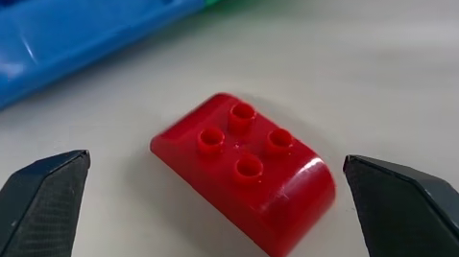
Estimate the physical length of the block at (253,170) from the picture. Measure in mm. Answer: It's 58 mm long.
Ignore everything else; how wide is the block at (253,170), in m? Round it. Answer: Around 0.03 m across.
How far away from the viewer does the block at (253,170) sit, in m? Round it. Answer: Looks like 0.13 m.
